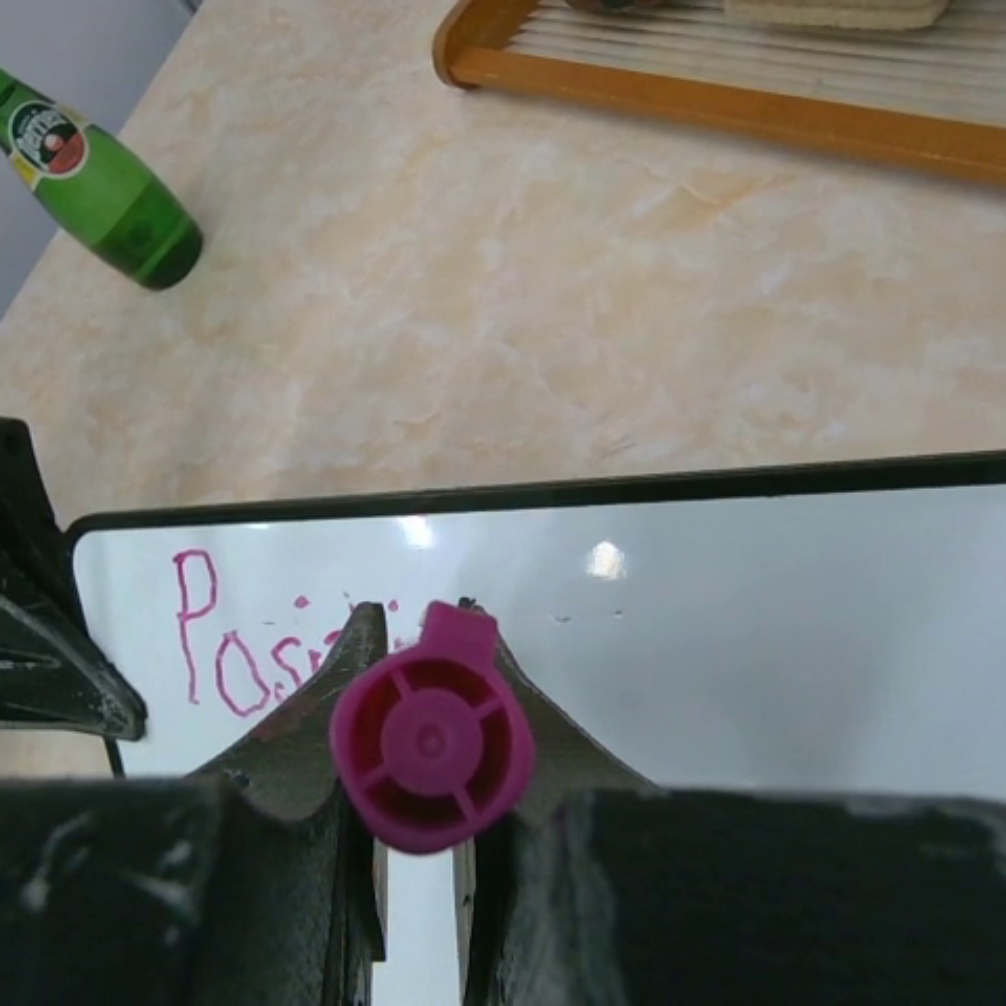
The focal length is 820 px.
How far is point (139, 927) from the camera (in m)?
0.031
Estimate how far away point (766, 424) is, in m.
0.330
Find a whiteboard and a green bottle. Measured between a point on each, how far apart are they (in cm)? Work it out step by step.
Whiteboard: at (891, 640), depth ≈ 16.1 cm
Green bottle: at (84, 177), depth ≈ 50.0 cm
Difference in the image plane ≈ 38.7 cm
Depth difference = 50.0 − 16.1 = 33.9 cm
Straight-line distance = √(difference in the image plane² + depth difference²) = √(38.7² + 33.9²) = 51.4 cm
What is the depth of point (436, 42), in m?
0.484
